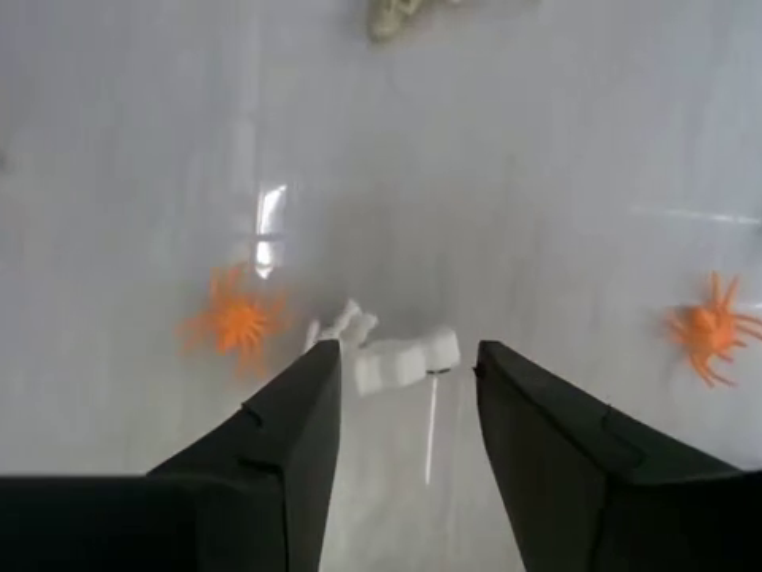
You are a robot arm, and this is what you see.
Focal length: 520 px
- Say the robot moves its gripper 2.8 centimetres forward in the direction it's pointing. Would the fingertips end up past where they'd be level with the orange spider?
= no
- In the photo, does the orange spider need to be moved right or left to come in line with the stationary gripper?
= right
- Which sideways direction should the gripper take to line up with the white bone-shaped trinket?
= left
